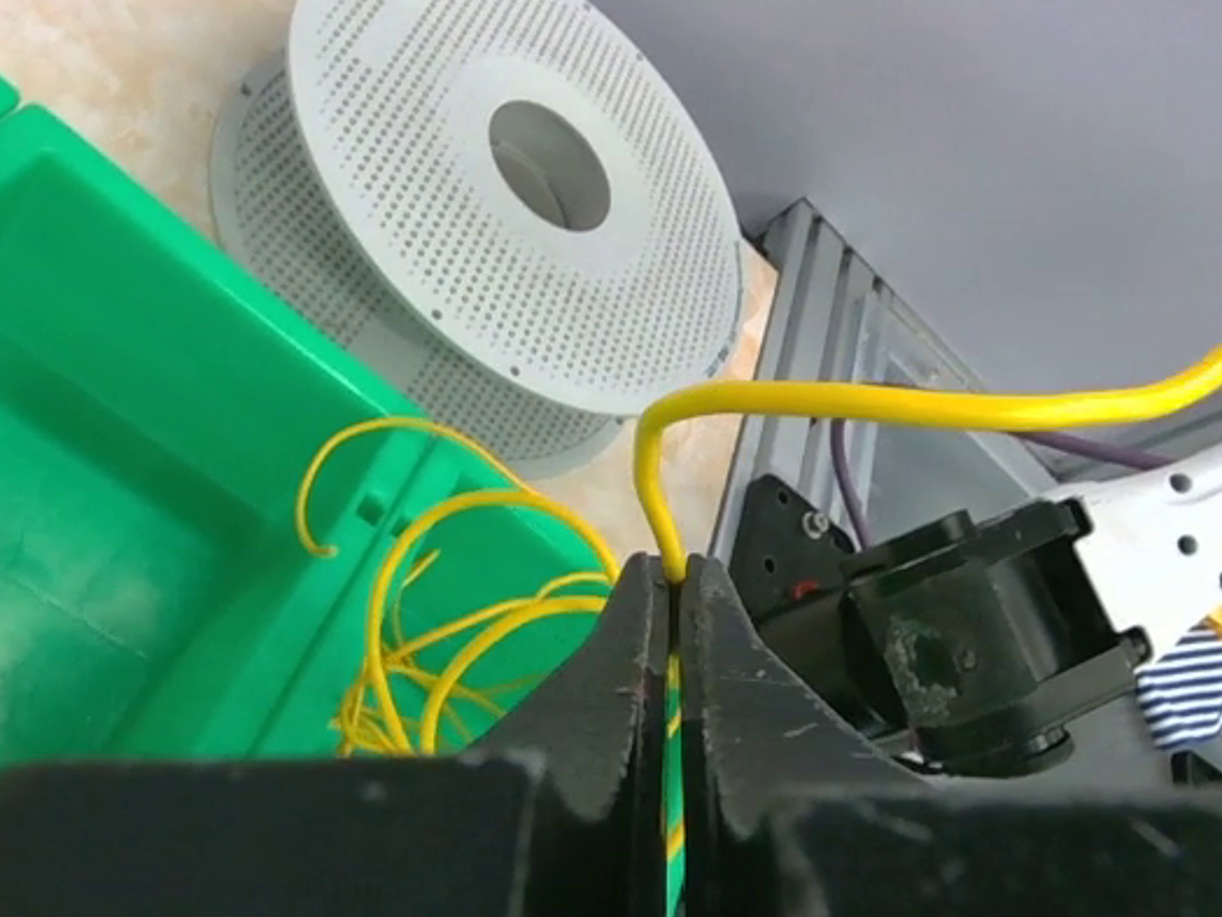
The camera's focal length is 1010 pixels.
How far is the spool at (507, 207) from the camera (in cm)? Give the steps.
Actual size: about 18.5 cm
Edges: (287, 40), (720, 369)
Size in the image = sqrt((720 - 287)^2 + (369 - 40)^2) = 544 px
Depth = focal length * actual size / size in the image = 1010 * 18.5 / 544 = 34.3 cm
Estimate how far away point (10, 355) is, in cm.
27.2
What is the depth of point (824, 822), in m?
0.038
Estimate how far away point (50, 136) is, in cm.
22.7
